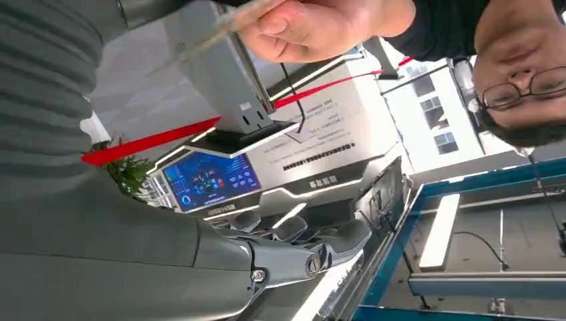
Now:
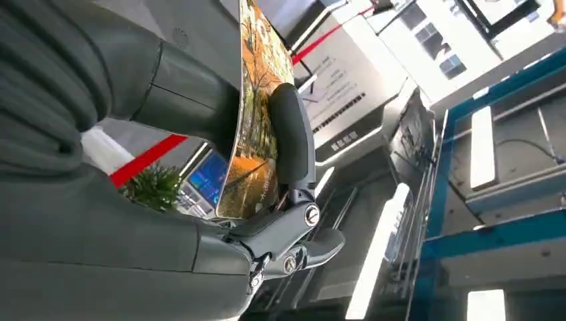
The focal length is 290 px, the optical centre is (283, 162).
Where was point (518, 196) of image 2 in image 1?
[456, 290]
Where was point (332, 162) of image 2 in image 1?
[305, 198]
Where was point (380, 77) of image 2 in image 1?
[373, 134]
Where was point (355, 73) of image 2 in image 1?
[351, 123]
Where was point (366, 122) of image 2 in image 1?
[348, 170]
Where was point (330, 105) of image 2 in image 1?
[319, 144]
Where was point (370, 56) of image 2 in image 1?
[369, 112]
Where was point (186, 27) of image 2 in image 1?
[191, 45]
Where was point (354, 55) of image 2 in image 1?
[355, 107]
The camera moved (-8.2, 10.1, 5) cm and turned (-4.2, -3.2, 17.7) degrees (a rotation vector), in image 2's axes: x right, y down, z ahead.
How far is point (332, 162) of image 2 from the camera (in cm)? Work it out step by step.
Match in image 1: (305, 198)
Lens distortion: small
Corrected for the turn = (305, 198) rotated by (4.2, 3.2, -17.7) degrees = (328, 166)
Disparity in x = 328 − 332 = -4 px, too small to triangulate
Depth by eye ≈ 679.0 cm
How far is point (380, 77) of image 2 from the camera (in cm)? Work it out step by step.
Match in image 1: (373, 134)
Lens distortion: small
Corrected for the turn = (373, 134) rotated by (4.2, 3.2, -17.7) degrees = (376, 82)
Disparity in y = 82 − 77 = 5 px, too small to triangulate
Depth by eye ≈ 545.3 cm
